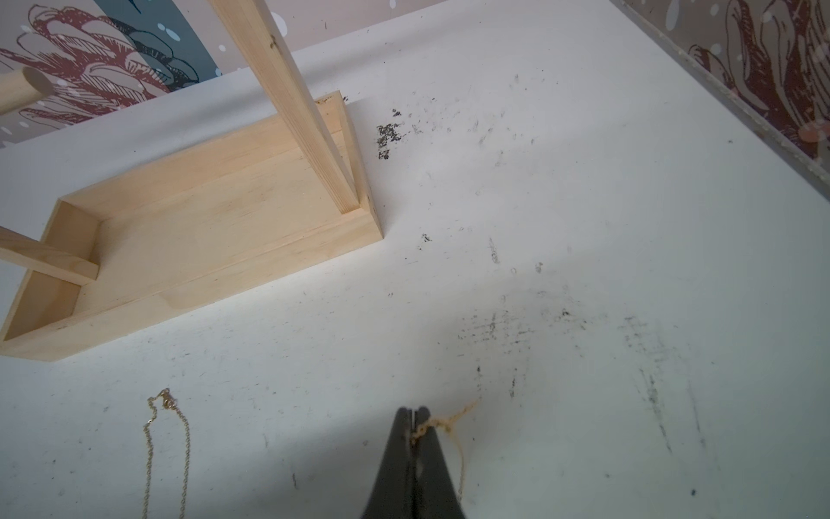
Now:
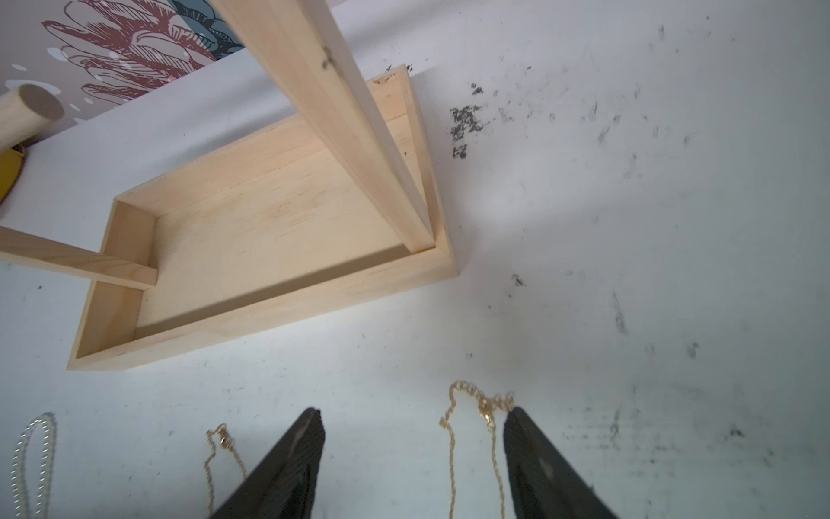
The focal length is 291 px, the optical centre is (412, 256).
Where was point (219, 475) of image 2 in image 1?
[159, 434]
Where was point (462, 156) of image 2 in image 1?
[385, 157]
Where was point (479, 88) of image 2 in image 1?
[398, 112]
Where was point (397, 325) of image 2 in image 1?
[333, 281]
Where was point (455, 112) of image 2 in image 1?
[380, 128]
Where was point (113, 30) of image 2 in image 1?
[66, 60]
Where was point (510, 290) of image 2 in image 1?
[420, 245]
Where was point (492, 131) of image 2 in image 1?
[407, 140]
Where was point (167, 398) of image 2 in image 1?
[103, 378]
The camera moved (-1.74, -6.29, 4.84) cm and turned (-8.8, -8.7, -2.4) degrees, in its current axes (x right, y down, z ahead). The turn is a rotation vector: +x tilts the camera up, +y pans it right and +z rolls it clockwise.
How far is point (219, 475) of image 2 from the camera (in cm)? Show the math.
Same point in image 1: (159, 434)
Lens distortion: small, but non-square pixels can throw off triangulation
Depth ≈ 19.7 cm
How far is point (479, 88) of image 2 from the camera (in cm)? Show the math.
Same point in image 1: (398, 112)
Lens distortion: small, but non-square pixels can throw off triangulation
Depth ≈ 23.8 cm
